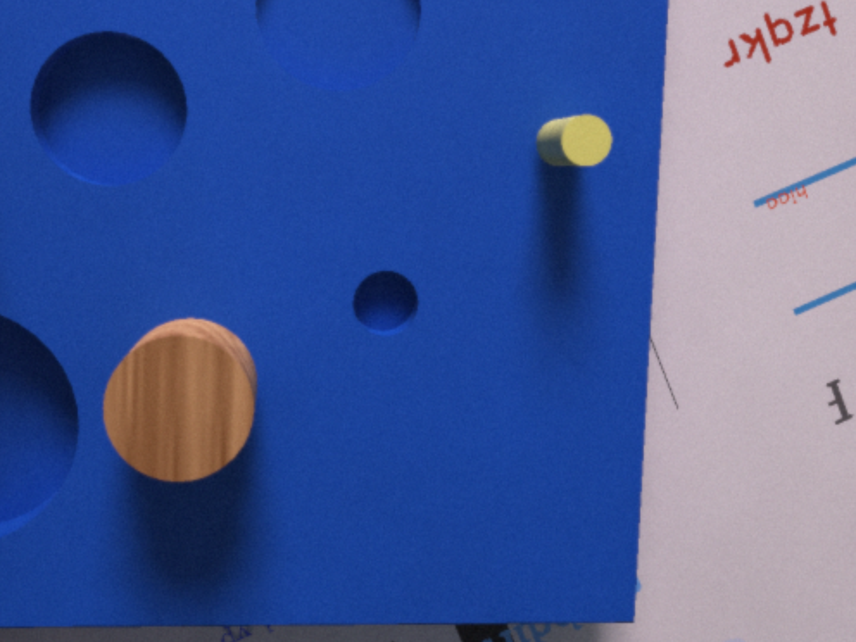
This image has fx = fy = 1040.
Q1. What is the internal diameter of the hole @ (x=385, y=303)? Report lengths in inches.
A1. roughly 0.5in

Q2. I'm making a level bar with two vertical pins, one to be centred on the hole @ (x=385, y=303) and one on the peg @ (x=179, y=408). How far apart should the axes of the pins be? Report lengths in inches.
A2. roughly 1.6in

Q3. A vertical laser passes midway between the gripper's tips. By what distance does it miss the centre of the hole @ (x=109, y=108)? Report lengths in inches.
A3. roughly 2.2in

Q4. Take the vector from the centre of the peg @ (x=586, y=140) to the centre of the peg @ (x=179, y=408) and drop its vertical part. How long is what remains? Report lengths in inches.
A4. roughly 3.3in

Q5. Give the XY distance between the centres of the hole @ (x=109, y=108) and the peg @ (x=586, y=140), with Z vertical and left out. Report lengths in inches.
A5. roughly 3.3in

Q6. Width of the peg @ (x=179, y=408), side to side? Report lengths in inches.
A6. roughly 1.0in

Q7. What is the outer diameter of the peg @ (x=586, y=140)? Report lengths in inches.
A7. roughly 0.3in

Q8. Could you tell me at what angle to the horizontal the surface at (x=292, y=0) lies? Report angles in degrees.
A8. roughly 0 degrees

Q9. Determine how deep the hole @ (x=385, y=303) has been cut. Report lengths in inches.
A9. roughly 0.2in

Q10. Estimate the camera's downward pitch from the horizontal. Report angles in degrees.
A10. roughly 79 degrees

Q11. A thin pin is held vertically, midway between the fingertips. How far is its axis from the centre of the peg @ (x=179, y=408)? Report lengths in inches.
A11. roughly 1.0in

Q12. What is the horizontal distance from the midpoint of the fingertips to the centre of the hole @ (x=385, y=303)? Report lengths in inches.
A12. roughly 0.6in

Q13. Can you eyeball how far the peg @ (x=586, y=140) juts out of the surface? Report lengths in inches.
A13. roughly 0.7in

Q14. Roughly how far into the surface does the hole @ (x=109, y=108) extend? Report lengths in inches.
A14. roughly 0.3in

